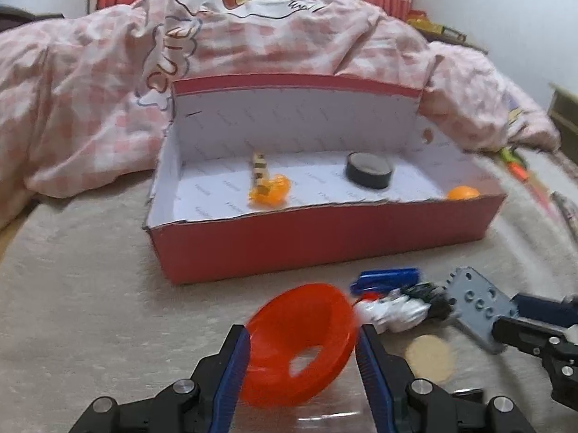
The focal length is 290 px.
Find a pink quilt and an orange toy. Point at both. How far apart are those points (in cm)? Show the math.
Pink quilt: pixel (108, 99), depth ≈ 21.3 cm
Orange toy: pixel (269, 189), depth ≈ 22.1 cm
Offset in the image plane ≈ 20.7 cm
Depth offset = 22.1 - 21.3 = 0.8 cm
Straight-line distance = √(offset in the image plane² + depth offset²) = √(20.7² + 0.8²) = 20.7 cm
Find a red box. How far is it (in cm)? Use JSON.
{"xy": [324, 242], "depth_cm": 17.8}
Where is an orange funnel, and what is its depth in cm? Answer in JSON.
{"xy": [301, 345], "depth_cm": 14.3}
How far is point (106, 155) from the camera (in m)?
0.22
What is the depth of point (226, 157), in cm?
28.2
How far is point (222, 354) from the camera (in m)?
0.10
